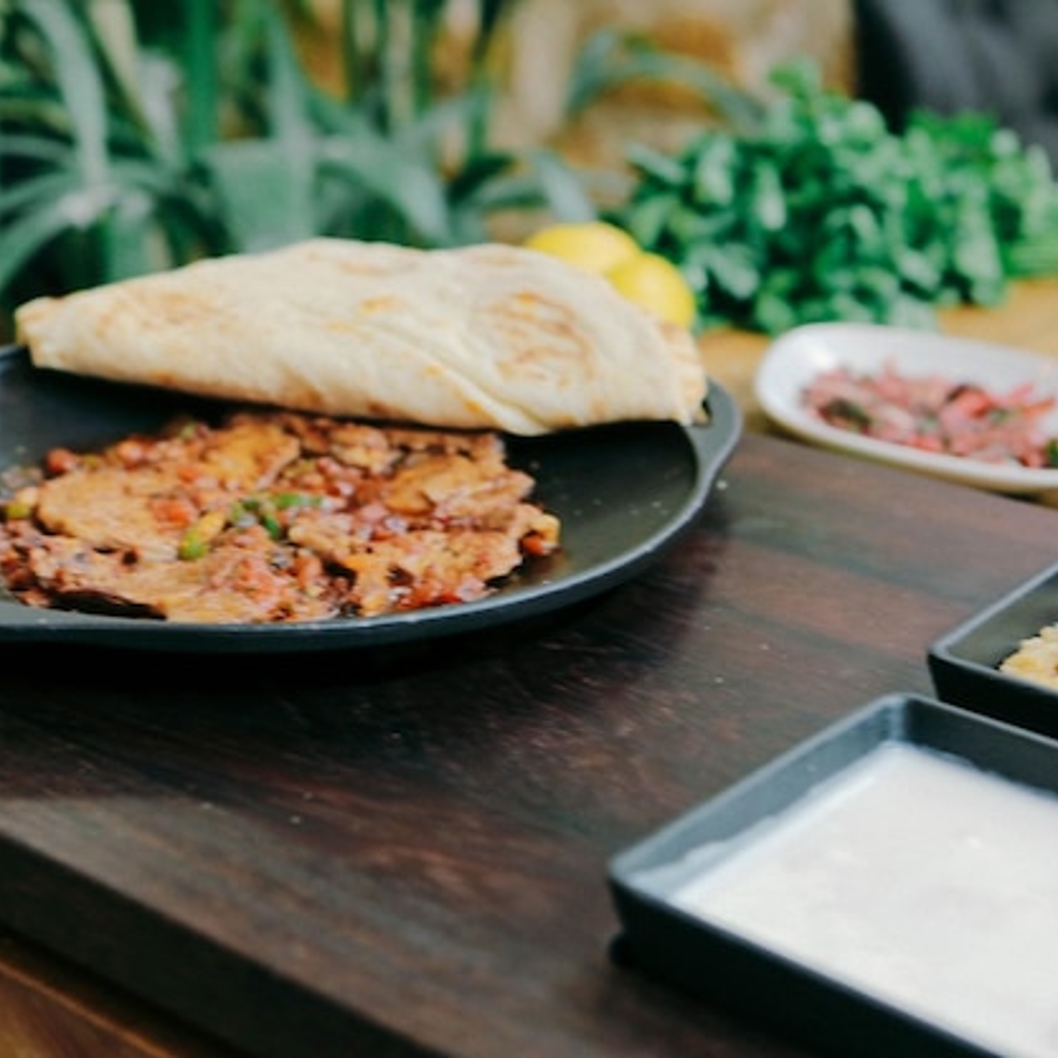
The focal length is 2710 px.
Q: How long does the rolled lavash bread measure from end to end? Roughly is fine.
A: About 23 cm
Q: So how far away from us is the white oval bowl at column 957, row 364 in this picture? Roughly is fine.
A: About 110 cm
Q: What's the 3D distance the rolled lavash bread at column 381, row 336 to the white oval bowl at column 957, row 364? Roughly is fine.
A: About 30 cm
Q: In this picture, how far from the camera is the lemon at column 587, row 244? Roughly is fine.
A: About 118 cm
